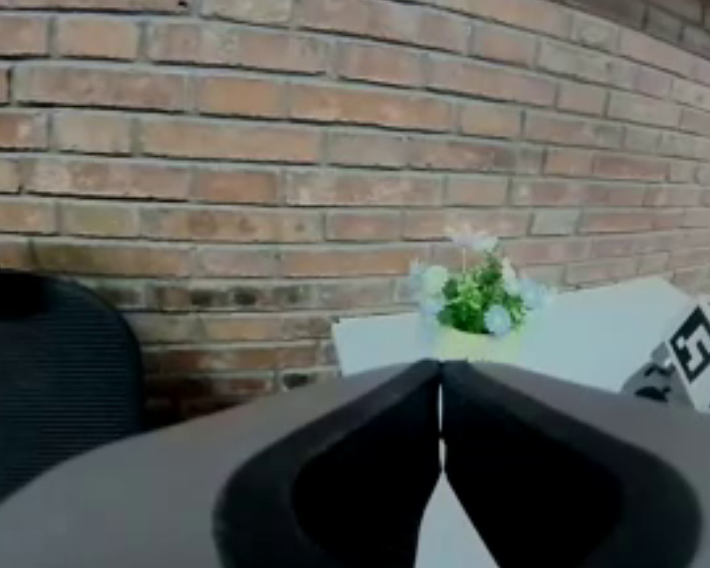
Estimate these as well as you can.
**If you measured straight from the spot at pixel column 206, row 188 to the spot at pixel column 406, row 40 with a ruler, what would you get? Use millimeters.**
Estimated: 337 mm.

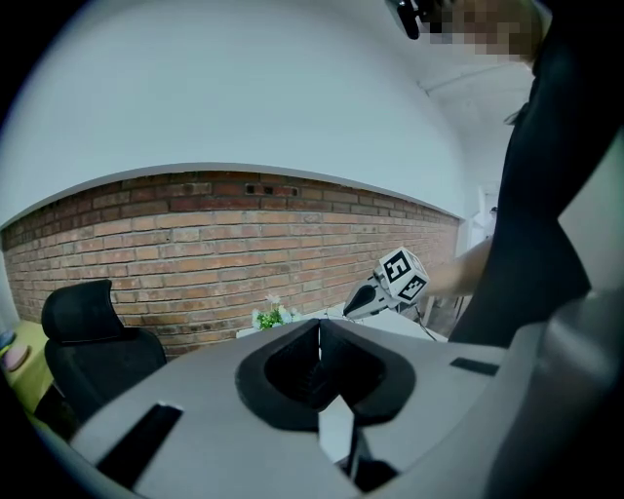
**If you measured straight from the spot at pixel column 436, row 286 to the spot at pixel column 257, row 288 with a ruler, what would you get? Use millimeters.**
Estimated: 654 mm.

